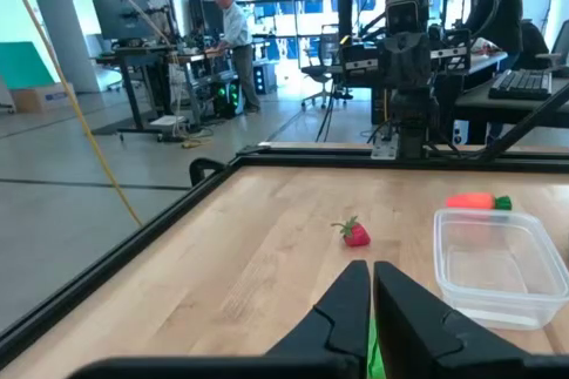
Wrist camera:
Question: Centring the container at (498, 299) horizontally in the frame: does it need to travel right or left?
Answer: left

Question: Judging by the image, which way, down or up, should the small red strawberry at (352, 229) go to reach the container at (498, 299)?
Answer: down

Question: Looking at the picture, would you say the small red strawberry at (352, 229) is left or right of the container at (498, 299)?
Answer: left

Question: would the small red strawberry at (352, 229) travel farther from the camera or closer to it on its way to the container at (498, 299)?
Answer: closer

